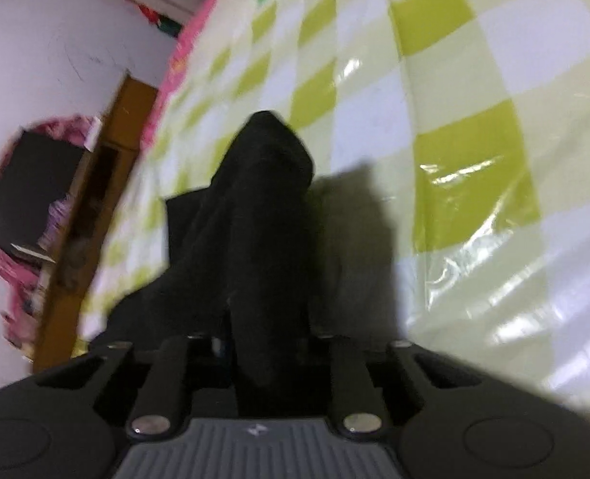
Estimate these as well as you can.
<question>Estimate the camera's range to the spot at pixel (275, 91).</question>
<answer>The depth is 30.9 cm.</answer>
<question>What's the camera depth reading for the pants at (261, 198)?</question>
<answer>Maybe 12.5 cm.</answer>
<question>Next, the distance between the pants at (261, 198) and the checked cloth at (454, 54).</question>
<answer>That's roughly 12.1 cm.</answer>
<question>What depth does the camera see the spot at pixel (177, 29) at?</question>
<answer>Looks like 205.5 cm.</answer>
